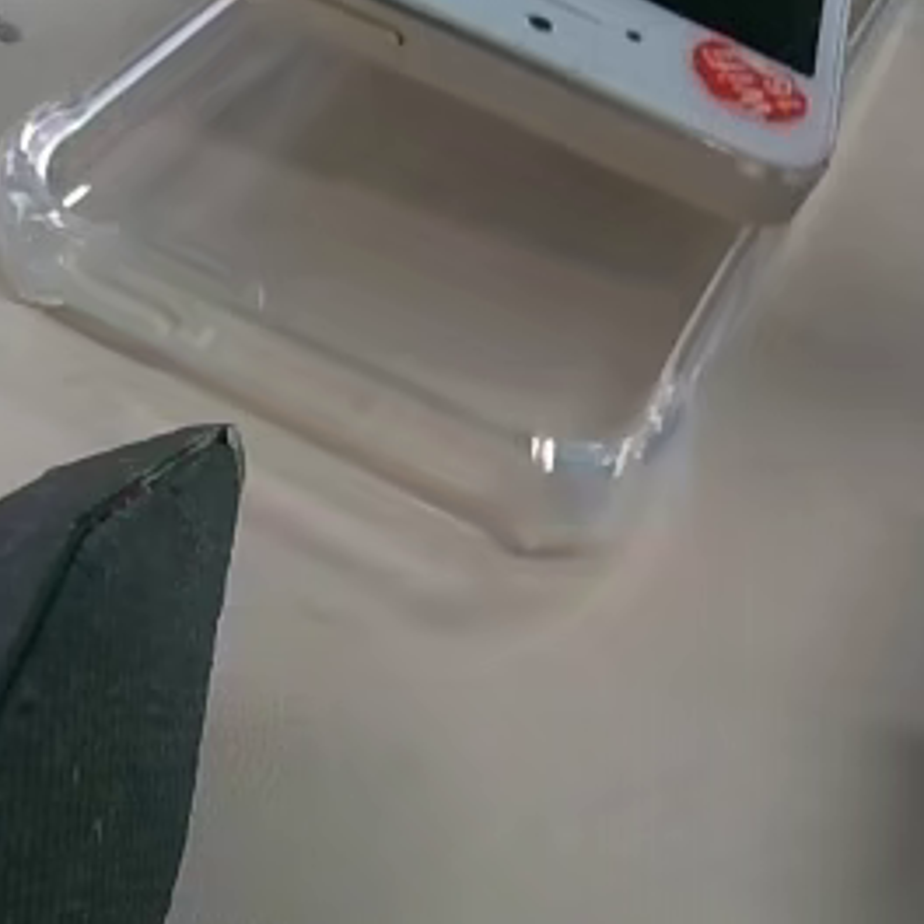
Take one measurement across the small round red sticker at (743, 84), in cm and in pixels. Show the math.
Actual size: about 1.1 cm
Endpoints: (692, 52), (799, 119)
Size in the image = sqrt((799 - 692)^2 + (119 - 52)^2) = 126 px
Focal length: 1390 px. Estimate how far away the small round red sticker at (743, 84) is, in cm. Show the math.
Depth = focal length * actual size / size in the image = 1390 * 1.1 / 126 = 12.1 cm
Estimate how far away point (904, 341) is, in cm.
13.6
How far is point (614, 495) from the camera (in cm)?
11.5
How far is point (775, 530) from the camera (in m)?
0.118
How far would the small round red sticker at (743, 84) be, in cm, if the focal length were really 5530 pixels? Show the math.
Depth = focal length * actual size / size in the image = 5530 * 1.1 / 126 = 48.3 cm
